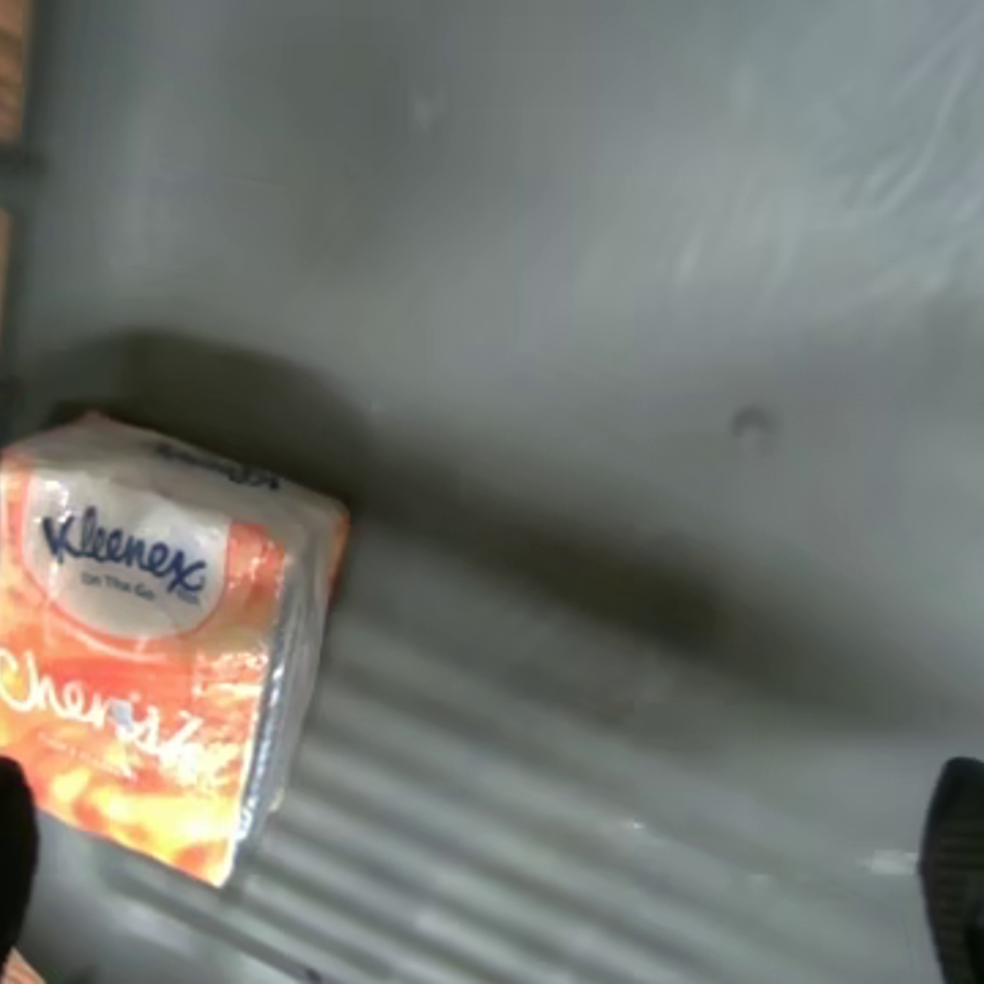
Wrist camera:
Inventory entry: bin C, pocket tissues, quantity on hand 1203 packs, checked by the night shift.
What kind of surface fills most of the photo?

A smooth grey surface with some ridges

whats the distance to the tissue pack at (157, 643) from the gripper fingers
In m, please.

0.068

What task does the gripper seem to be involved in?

It seems to be picking up or placing a small packaged item.

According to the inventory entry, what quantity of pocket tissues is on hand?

The quantity on hand is 1203 packs.

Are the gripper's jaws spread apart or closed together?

The gripper's jaws are spread apart.

